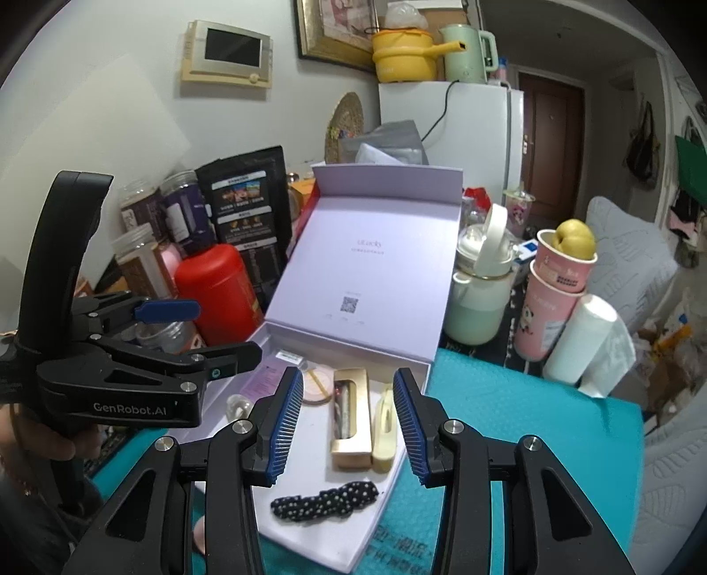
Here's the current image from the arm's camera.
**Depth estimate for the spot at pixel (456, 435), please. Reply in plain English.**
Depth: 74 mm.

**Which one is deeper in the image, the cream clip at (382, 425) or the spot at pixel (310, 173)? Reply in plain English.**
The spot at pixel (310, 173) sits farther back.

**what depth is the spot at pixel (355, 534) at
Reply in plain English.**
182 mm from the camera.

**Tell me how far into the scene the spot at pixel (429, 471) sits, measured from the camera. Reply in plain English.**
It's roughly 65 mm from the lens.

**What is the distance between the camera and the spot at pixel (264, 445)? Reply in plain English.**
About 72 mm.

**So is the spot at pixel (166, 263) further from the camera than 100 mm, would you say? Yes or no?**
Yes.

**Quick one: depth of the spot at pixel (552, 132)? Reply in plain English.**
The camera is 2137 mm from the spot at pixel (552, 132).

